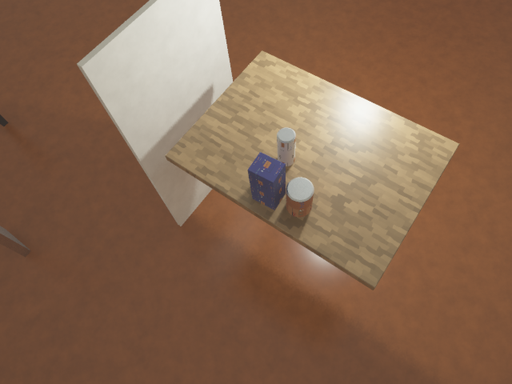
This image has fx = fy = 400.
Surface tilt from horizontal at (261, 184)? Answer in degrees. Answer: 90 degrees
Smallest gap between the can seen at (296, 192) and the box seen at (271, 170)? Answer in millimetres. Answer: 16 millimeters
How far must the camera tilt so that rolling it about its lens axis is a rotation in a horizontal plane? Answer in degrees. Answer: 27 degrees
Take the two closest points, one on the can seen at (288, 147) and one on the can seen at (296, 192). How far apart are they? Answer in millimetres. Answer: 97 millimeters
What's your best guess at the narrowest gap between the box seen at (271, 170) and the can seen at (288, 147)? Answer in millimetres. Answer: 76 millimeters
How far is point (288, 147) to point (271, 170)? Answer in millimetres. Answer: 135 millimeters
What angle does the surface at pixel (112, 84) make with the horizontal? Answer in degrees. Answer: 90 degrees
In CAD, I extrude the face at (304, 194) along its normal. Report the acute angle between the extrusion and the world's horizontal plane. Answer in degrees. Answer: 89 degrees
